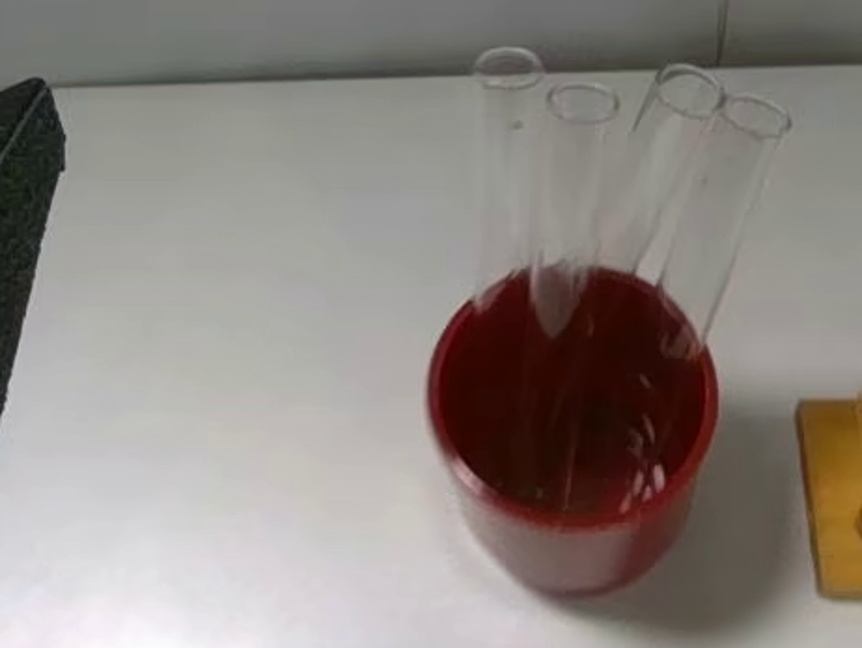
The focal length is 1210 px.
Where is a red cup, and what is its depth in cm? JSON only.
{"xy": [573, 413], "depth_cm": 40.0}
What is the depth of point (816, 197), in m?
0.484
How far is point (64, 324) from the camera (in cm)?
48.6
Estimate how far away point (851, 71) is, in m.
0.518
